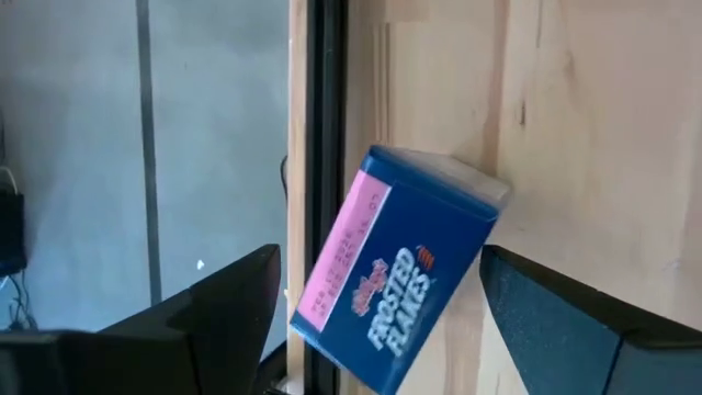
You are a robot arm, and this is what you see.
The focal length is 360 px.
Q: Is the camera more than 0.7m away from the surface at <196, 82>? Write 1 for yes and 0 for no.
A: 1
Q: Looking at this photo, what's the depth of the surface at <172, 135>? Answer in a sentence.
A: Along the camera's viewing axis, the surface at <172, 135> is 1.51m out.
Q: Please tell me whether the surface at <46, 245> or the surface at <368, 114> is farther from the camera. Answer in a sentence.
A: For the surface at <46, 245> versus the surface at <368, 114>, the deeper object is the surface at <46, 245>.
